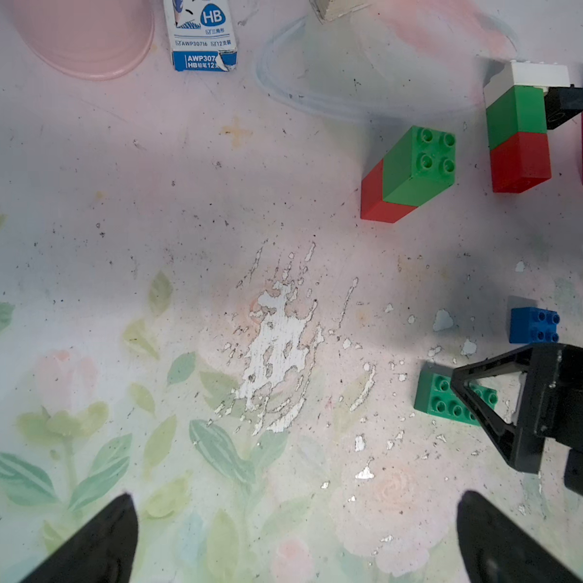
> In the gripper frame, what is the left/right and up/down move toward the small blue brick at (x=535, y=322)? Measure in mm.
right 215 millimetres and down 53 millimetres
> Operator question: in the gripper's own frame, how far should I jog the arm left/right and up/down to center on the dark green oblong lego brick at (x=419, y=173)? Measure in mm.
right 80 millimetres and up 67 millimetres
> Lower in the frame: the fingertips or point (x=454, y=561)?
point (x=454, y=561)
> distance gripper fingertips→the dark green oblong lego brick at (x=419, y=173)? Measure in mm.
195 millimetres
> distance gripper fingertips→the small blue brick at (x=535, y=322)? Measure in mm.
295 millimetres
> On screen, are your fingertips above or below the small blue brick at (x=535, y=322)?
below
